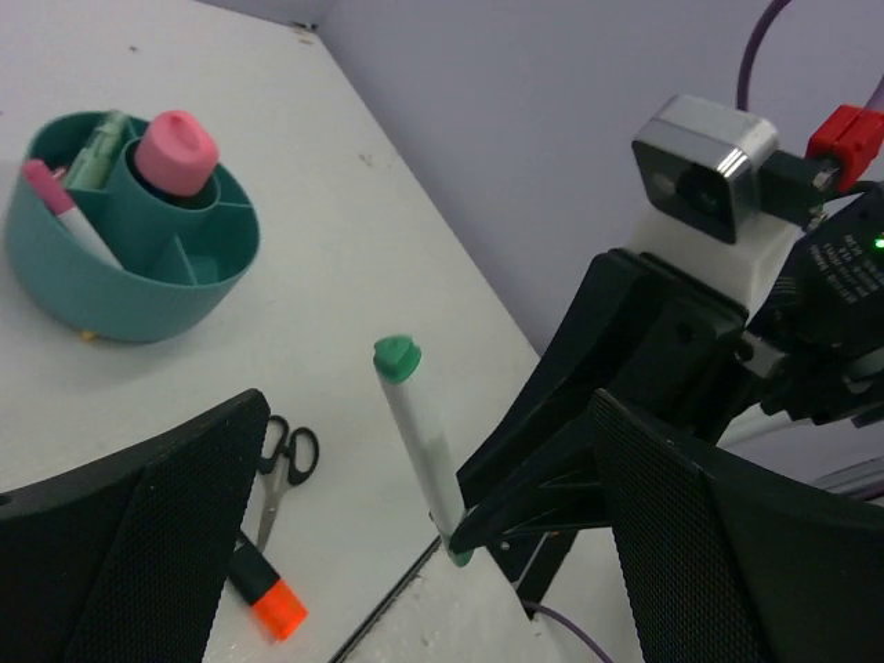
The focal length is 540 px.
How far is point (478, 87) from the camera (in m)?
0.815
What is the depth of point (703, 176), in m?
0.170
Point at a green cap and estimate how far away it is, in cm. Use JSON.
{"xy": [397, 352], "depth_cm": 13.6}
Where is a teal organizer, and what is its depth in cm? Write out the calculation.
Position in the image: (183, 254)
Edges: (27, 290), (238, 184)
Size in the image = sqrt((238 - 27)**2 + (290 - 184)**2) = 236 px
True size ~ 16.1 cm
Depth = focal length * true size / size in the image = 540 * 16.1 / 236 = 36.8 cm
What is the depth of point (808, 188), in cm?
15.9
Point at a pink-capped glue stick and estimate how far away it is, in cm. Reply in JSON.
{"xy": [50, 192], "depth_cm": 30.3}
